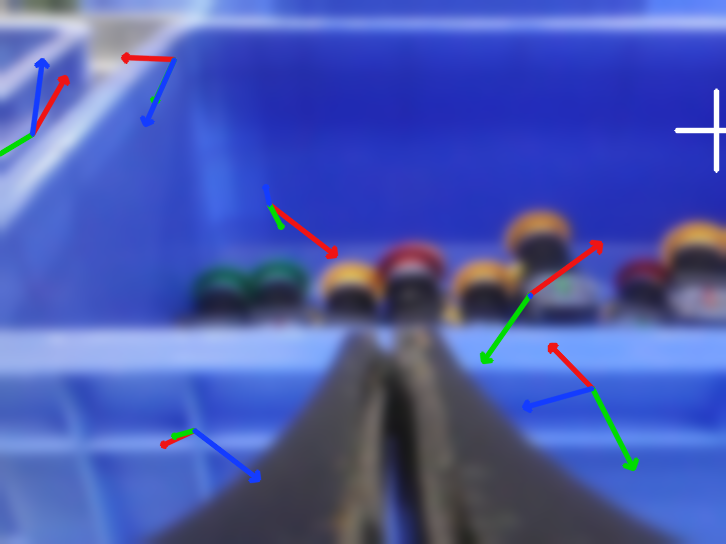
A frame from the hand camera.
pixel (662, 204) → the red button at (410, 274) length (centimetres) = 19.3
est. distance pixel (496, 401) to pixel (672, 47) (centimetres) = 33.5
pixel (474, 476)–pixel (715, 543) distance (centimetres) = 17.6
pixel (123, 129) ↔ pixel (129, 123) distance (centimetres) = 1.0
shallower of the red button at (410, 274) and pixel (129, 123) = pixel (129, 123)
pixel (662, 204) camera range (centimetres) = 48.0
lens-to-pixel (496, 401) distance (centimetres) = 18.1
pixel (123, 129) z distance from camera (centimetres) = 32.7
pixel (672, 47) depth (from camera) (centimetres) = 42.6
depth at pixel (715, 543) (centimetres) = 21.3
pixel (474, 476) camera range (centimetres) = 7.3
